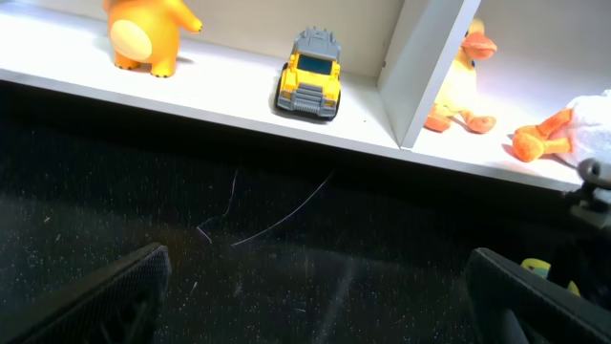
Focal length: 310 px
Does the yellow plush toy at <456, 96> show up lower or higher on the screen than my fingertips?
Higher
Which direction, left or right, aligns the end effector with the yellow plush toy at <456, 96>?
Right
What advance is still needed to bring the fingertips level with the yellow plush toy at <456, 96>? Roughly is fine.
0.29 meters
